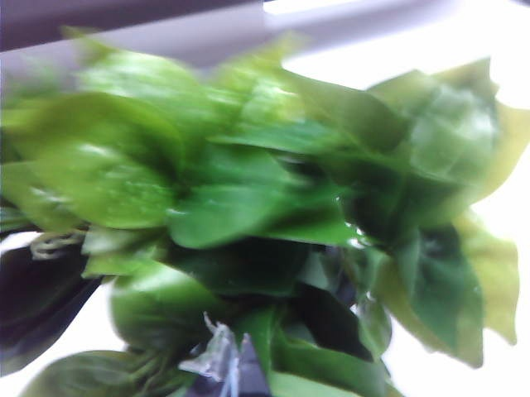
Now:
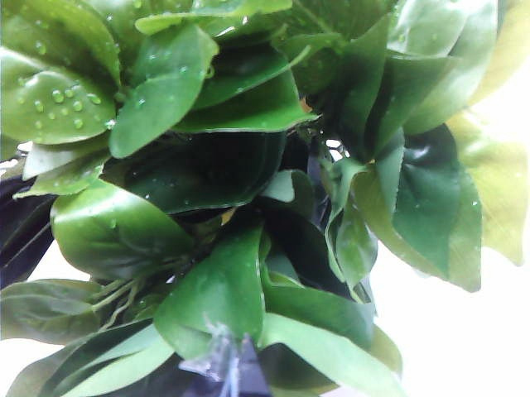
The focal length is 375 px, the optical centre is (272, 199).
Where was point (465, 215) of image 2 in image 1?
[469, 300]
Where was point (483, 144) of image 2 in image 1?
[480, 239]
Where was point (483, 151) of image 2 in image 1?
[481, 245]
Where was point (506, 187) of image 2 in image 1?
[501, 277]
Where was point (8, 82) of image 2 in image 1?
[90, 173]
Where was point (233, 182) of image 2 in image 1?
[277, 267]
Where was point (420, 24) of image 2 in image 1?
[431, 142]
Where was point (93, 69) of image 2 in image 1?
[161, 164]
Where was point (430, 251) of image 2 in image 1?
[441, 333]
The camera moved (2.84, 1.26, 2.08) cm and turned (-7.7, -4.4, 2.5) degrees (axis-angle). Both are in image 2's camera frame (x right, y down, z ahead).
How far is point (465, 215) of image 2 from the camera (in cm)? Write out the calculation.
Match in image 1: (469, 300)
Lens distortion: small
With the camera's turn undone = (469, 300) rotated by (7.7, 4.4, -2.5) degrees = (505, 241)
Parallax in x = 505 - 465 = 40 px
Pixels from centre = 505 - 272 = 233 px
Depth = (focal length × move right - pixels from centre × move ahead) / parallax = (375 × 2.84 - 233 × 2.08) / 40 = (1065 - 484.64) / 40 = 580.36 / 40 = 14.5 cm
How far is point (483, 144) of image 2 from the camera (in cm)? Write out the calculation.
Match in image 1: (480, 239)
Lens distortion: small
With the camera's turn undone = (480, 239) rotated by (7.7, 4.4, -2.5) degrees = (519, 179)
Parallax in x = 519 - 483 = 36 px
Pixels from centre = 519 - 272 = 247 px
Depth = (focal length × move right - pixels from centre × move ahead) / parallax = (375 × 2.84 - 247 × 2.08) / 36 = (1065 - 513.76) / 36 = 551.24 / 36 = 15.3 cm
